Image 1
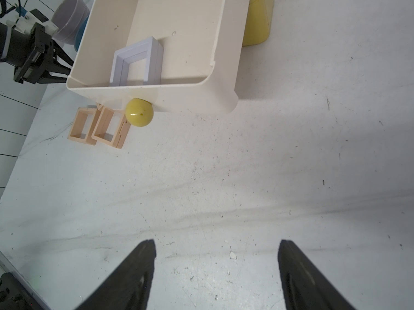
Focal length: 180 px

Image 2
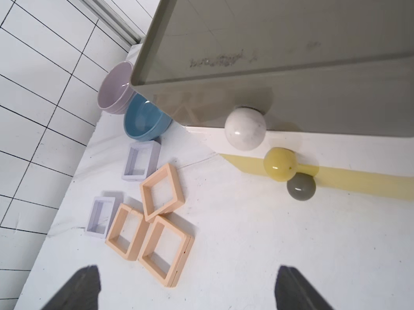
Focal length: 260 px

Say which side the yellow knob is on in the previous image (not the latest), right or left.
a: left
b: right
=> a
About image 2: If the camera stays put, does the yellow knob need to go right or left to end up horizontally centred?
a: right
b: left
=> b
